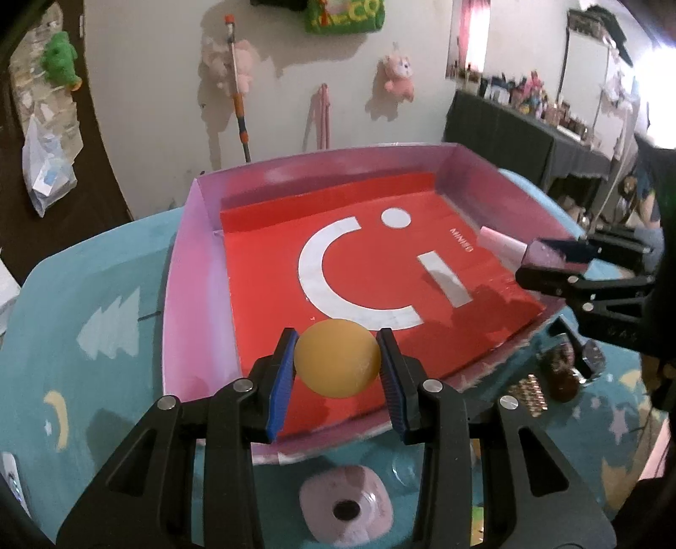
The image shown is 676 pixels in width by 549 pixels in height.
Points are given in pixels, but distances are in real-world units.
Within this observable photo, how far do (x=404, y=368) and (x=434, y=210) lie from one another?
240 mm

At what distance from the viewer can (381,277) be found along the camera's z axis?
0.220 m

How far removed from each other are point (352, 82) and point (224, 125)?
615 millimetres

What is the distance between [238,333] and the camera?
0.178 metres

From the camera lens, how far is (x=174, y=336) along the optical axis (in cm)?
11.0

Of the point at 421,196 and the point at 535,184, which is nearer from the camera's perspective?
the point at 421,196

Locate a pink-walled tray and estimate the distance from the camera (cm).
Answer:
[199,262], 18.0 cm

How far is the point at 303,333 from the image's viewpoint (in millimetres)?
109

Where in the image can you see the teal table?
(85, 296)

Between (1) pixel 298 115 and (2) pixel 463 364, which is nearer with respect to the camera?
(2) pixel 463 364

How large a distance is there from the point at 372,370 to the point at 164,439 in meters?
0.081

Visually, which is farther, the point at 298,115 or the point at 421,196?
the point at 298,115

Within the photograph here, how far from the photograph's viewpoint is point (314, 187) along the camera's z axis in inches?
10.31

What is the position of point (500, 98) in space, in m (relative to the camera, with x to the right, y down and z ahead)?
(0.962, -0.997, 1.044)

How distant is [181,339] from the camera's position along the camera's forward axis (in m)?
0.115

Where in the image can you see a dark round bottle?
(564, 376)

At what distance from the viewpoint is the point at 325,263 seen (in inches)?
9.02

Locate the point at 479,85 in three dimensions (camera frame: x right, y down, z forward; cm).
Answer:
(79.3, -101.2, 100.4)

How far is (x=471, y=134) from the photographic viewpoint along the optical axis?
1.121 m

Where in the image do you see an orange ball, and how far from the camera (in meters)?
[336, 363], 0.101 meters

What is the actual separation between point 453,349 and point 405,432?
0.421 ft
